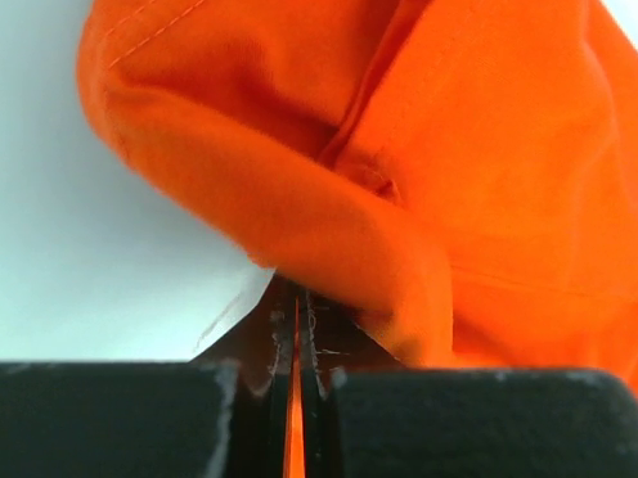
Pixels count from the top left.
Q: Estimate how far the point at (416, 8) lies from the point at (346, 76) in the physical scene.
A: approx. 25 mm
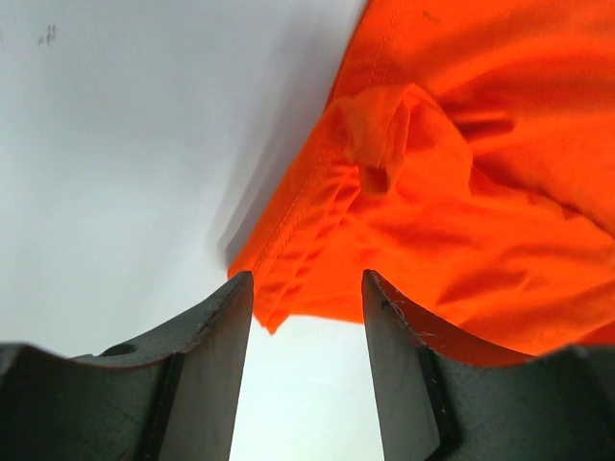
Q: Estimate how far the point at (516, 201) lies from the point at (316, 205) in the physical scene.
A: approx. 117 mm
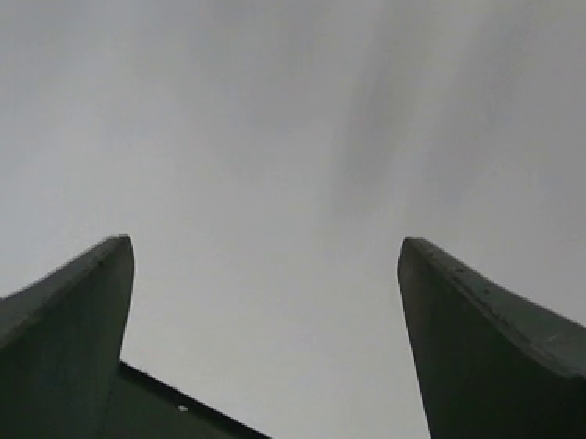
Q: Estimate how far the point at (382, 392) lies from the point at (327, 197) in the physical scene.
A: approx. 115 mm
